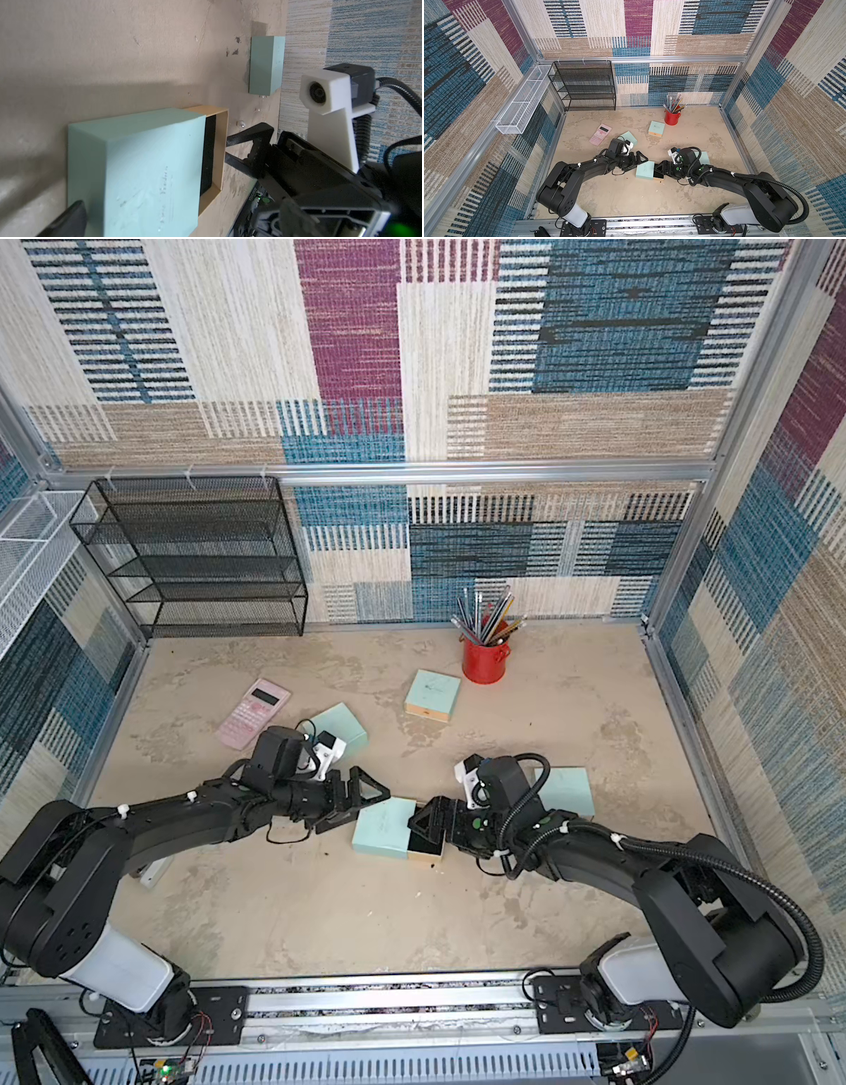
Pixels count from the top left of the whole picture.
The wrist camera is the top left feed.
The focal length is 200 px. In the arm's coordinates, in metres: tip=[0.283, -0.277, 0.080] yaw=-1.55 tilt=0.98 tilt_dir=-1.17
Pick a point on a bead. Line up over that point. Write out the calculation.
Bead: at (240, 123)
Where the gripper would land: (152, 190)
Gap right in the image ≈ 0.228 m
Gap up in the image ≈ -0.024 m (measured parallel to the ground, though from here the point appears above the landing spot)
Image right, in the arm's axes = (cos(yaw), sin(yaw)) = (cos(-1.55), sin(-1.55)) = (0.021, -1.000)
Image up, in the arm's axes = (-sin(yaw), cos(yaw)) = (1.000, 0.021)
Move = gap right × image right + gap up × image up = 0.228 × (0.021, -1.000) + (-0.024) × (1.000, 0.021) = (-0.019, -0.229) m
New position = tip + move = (0.283, -0.277) + (-0.019, -0.229) = (0.264, -0.506) m
Distance to move = √((-0.019)² + (-0.229)²) = 0.230 m
Lined up before moving (within 0.02 m)? 0.230 ≥ 0.02, so no
